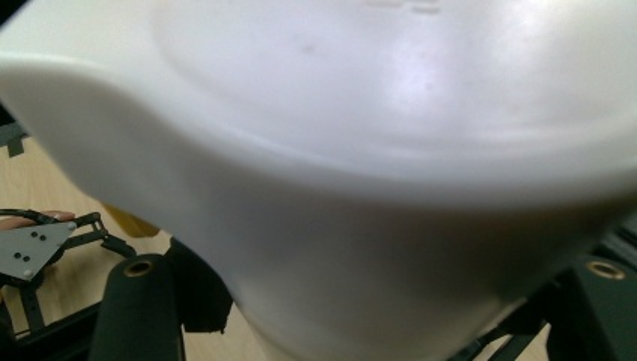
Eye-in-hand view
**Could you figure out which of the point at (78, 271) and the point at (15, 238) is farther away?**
The point at (78, 271) is more distant.

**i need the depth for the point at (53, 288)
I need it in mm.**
Looks like 401 mm.

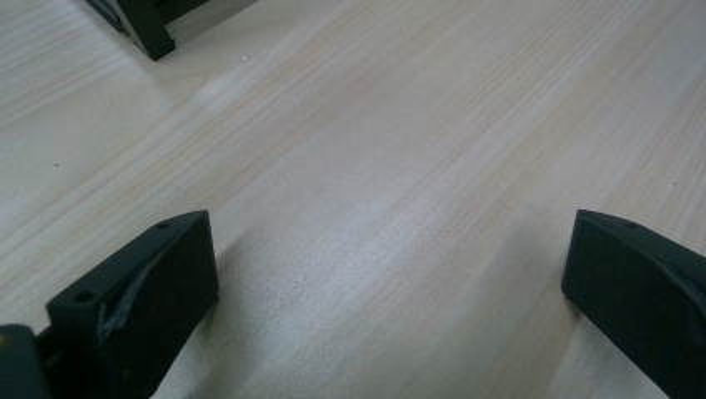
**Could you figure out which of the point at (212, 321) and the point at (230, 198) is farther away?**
The point at (230, 198) is more distant.

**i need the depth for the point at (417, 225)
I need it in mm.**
Looks like 134 mm.

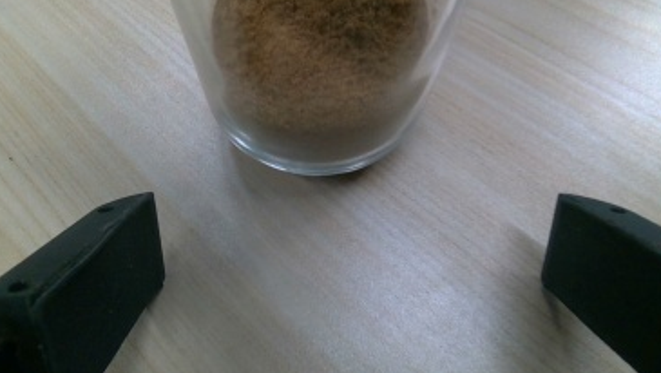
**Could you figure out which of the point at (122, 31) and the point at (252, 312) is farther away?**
The point at (122, 31) is more distant.

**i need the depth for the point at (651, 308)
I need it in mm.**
Looks like 76 mm.

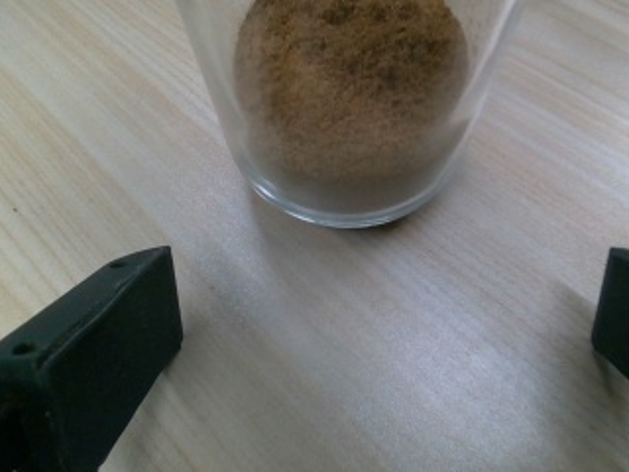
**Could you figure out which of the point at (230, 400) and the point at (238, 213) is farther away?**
The point at (238, 213) is more distant.

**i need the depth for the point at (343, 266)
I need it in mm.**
Looks like 142 mm.

